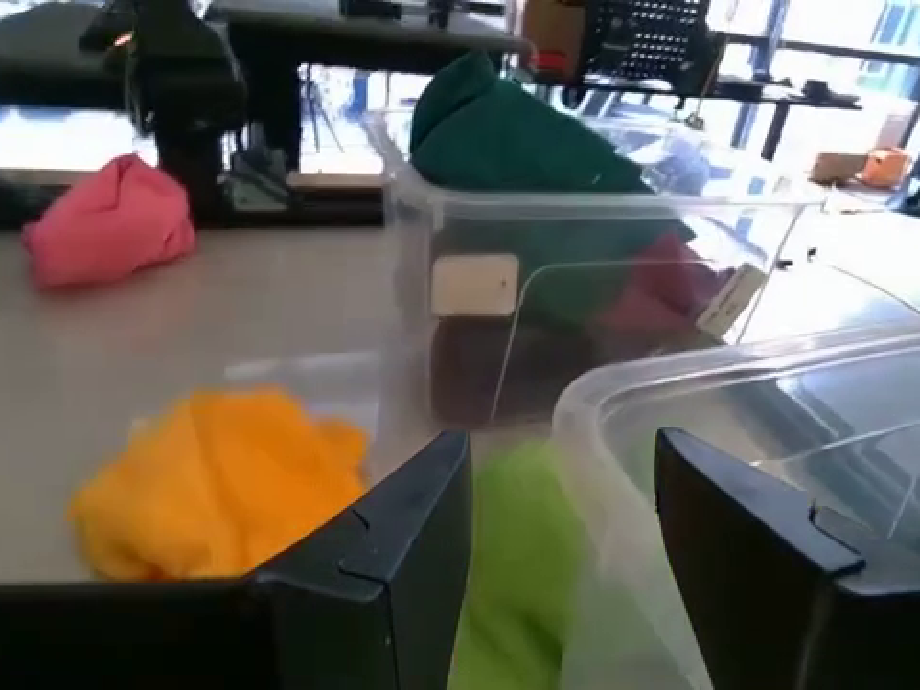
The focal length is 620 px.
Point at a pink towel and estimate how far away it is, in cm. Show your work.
Location: (114, 229)
Edges: (29, 251), (184, 194)
Size in the image = √((184 − 29)² + (251 − 194)²) = 165 px
Real size ≈ 12.0 cm
Distance from the camera = focal length × real size / size in the image = 620 × 12.0 / 165 = 45.1 cm
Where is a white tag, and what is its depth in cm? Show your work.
Location: (472, 276)
Edges: (432, 286), (518, 286)
Size in the image = 518 − 432 = 86 px
Real size ≈ 4.6 cm
Distance from the camera = focal length × real size / size in the image = 620 × 4.6 / 86 = 33.2 cm
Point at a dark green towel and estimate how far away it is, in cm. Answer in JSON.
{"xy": [493, 142], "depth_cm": 35.3}
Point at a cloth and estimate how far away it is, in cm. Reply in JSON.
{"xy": [234, 476], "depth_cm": 26.0}
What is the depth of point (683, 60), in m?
2.409
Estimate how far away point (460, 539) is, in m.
0.091
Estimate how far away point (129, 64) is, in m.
0.487
